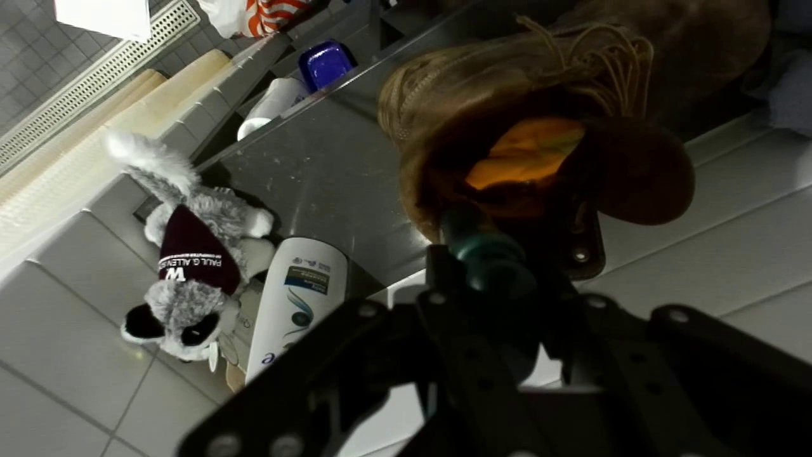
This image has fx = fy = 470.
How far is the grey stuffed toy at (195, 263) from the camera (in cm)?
39.0
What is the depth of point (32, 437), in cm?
28.8
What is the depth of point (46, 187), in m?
0.55
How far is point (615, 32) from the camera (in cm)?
27.1
